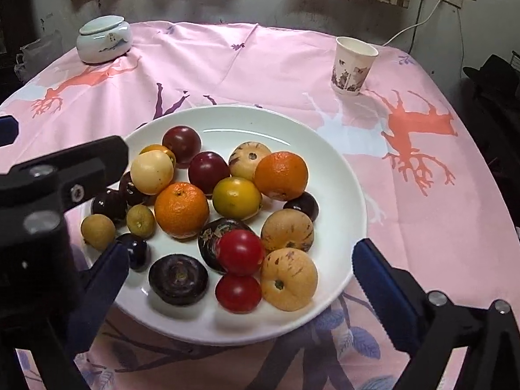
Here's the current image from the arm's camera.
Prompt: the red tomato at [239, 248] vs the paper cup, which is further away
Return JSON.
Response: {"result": "paper cup"}

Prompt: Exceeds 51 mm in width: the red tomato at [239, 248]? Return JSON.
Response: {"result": false}

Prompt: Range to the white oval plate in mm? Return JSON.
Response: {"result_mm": 311}

